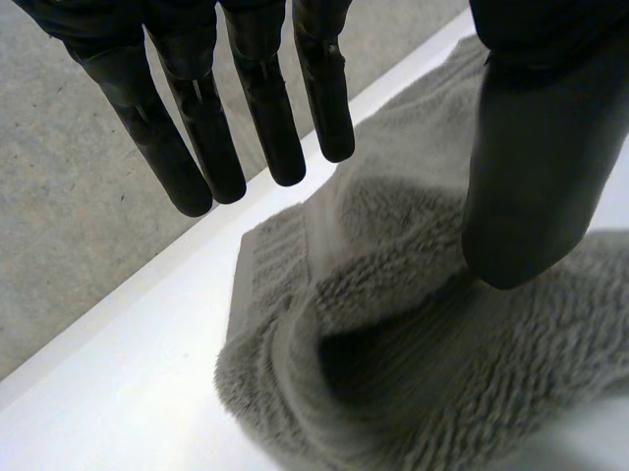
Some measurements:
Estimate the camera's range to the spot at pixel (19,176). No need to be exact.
It's 20 in away.
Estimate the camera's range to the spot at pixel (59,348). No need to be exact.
It's 20 in away.
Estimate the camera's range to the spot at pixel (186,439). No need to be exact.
It's 8 in away.
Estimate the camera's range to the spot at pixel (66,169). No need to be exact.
It's 21 in away.
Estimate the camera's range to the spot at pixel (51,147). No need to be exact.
It's 21 in away.
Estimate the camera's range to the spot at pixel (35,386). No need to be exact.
It's 17 in away.
